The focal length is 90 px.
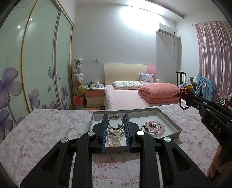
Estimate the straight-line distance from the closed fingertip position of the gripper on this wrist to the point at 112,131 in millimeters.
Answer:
209

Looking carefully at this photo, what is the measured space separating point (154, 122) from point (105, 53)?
2.17 meters

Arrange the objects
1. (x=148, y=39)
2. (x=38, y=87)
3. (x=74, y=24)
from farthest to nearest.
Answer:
(x=148, y=39)
(x=74, y=24)
(x=38, y=87)

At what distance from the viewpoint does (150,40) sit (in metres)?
2.18

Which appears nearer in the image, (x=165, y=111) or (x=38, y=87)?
(x=165, y=111)

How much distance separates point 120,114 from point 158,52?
2.67 meters

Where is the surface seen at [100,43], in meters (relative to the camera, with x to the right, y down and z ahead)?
(-0.383, -1.298, 2.027)

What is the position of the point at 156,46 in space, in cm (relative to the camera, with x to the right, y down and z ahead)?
(126.1, -144.8, 225.3)

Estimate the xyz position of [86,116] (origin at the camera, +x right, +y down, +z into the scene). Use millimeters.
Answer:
(-143, 111, 412)

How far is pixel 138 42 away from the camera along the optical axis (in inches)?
84.58

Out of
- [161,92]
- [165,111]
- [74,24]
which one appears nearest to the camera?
[165,111]

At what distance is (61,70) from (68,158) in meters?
1.86

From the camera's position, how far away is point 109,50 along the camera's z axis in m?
2.12

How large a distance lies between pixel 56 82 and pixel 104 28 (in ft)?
5.94

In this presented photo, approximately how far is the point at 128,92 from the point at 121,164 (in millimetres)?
1601

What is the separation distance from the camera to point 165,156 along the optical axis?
0.05 m

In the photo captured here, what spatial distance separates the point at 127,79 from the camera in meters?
2.32

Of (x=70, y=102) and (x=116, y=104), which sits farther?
(x=70, y=102)

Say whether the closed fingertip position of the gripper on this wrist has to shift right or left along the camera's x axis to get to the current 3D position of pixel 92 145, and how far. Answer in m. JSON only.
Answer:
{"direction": "left", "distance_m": 0.019}

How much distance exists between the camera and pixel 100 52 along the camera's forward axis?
209.3 centimetres

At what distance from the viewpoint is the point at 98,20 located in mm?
1798

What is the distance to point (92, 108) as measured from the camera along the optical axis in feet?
6.67

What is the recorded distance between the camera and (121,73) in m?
2.26

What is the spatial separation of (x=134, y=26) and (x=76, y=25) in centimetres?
164.3

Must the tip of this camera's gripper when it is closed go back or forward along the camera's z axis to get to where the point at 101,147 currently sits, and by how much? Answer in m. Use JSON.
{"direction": "back", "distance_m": 0.066}

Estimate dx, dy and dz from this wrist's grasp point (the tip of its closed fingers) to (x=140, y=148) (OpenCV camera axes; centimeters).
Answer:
(2.1, 1.1, -6.7)
